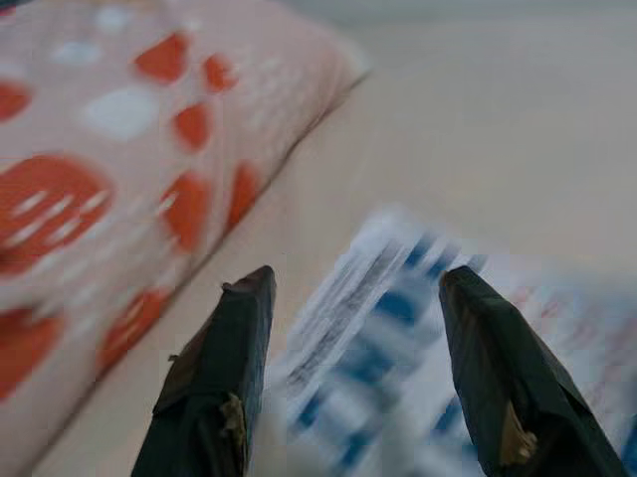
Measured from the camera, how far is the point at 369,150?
0.420 m

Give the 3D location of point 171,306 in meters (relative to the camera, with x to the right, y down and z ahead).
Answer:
(-0.111, 0.054, 0.307)

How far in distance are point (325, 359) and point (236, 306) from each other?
162mm

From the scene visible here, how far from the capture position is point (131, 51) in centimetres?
36.3

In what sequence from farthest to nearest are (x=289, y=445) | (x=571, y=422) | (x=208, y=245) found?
(x=208, y=245) → (x=289, y=445) → (x=571, y=422)

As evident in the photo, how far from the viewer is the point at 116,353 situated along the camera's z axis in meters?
0.284

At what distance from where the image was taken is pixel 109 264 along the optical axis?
0.276 meters

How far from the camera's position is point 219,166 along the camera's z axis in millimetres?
363

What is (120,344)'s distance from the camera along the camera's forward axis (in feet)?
0.941

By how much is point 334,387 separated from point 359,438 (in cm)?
2.9

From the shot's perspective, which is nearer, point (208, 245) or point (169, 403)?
point (169, 403)

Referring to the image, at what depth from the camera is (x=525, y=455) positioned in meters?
0.064

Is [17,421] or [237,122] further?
[237,122]

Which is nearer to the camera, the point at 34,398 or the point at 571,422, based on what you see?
the point at 571,422

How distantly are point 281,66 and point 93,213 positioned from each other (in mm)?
276

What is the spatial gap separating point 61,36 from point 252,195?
215 millimetres

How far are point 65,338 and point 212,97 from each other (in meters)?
0.232

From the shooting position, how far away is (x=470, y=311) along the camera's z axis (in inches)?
3.35

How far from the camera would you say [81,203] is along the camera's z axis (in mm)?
273

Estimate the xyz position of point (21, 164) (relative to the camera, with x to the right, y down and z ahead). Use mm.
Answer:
(-196, -46, 266)

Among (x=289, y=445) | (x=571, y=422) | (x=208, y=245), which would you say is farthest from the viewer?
(x=208, y=245)

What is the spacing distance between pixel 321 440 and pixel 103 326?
16.8 centimetres

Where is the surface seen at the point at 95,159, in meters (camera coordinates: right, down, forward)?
(-0.161, -0.054, 0.291)
